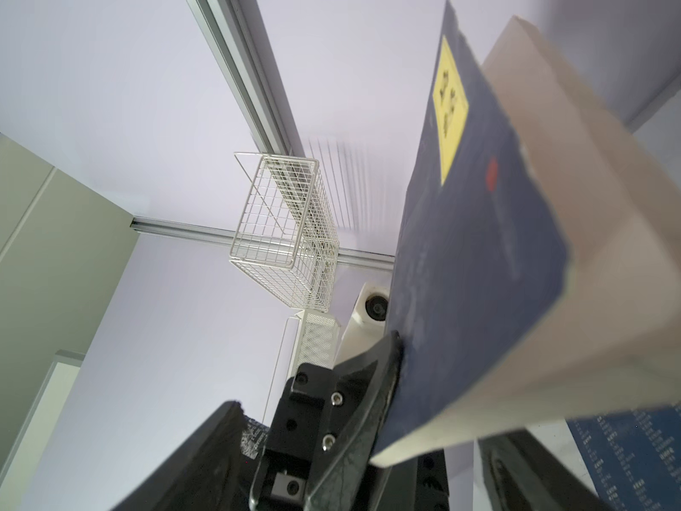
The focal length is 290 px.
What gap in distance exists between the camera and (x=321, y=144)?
1.322 feet

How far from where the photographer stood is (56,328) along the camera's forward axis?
1.58 meters

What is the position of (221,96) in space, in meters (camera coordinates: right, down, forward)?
(-0.146, -0.185, 0.360)

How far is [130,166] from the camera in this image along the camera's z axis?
0.58 metres

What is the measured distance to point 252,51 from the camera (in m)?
0.29

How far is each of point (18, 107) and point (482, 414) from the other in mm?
723

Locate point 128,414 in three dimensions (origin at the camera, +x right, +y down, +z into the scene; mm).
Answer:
(-487, 344, 703)

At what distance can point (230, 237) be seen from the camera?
795 mm

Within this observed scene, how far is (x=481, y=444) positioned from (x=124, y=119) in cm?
56.5

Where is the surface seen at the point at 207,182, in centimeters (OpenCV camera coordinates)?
(-25.7, -13.5, 57.4)

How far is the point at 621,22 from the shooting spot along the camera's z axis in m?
0.21

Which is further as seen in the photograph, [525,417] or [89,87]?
[89,87]

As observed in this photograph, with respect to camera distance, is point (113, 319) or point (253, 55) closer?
point (253, 55)

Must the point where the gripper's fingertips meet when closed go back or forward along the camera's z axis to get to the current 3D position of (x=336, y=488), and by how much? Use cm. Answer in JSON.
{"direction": "forward", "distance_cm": 2.7}

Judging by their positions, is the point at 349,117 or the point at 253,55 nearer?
the point at 253,55

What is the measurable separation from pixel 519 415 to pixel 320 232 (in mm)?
567

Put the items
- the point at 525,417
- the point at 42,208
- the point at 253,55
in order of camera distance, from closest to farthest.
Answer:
the point at 525,417
the point at 253,55
the point at 42,208

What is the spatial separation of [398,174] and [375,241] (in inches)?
10.07

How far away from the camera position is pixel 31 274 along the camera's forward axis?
1.48 m

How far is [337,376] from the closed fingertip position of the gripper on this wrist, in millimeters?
71

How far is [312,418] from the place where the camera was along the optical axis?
0.17 metres

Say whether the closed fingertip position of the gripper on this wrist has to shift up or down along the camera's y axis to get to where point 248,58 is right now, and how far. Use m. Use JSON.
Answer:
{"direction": "up", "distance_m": 0.229}

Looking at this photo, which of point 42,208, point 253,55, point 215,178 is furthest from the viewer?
point 42,208

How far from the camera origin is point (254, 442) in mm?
215

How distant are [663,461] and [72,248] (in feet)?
7.19

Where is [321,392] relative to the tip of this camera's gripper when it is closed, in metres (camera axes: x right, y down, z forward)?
(-0.015, 0.028, 0.078)

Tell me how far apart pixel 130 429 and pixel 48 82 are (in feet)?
2.16
